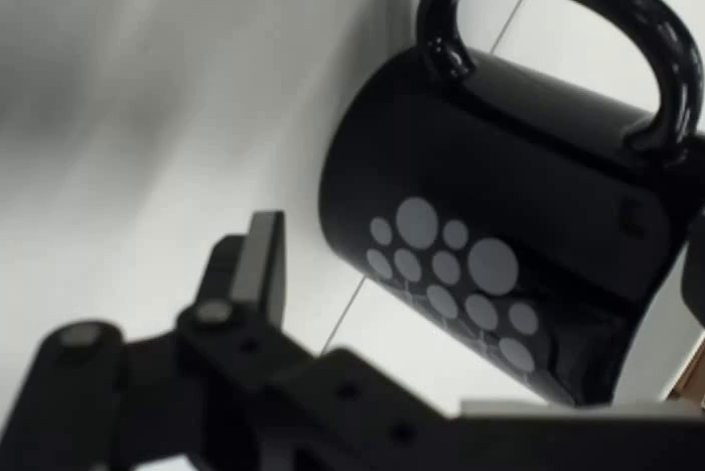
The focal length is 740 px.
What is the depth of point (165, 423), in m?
0.112
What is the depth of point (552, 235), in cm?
18.1
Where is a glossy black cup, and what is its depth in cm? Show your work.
Position in the image: (513, 195)
Edges: (391, 60), (682, 248)
Size in pixels = √((682 − 391)² + (248 − 60)²) = 346 px
Actual size ≈ 9.7 cm
Depth = focal length × actual size ÷ size in pixels = 740 × 9.7 ÷ 346 = 20.7 cm
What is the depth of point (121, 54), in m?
0.157
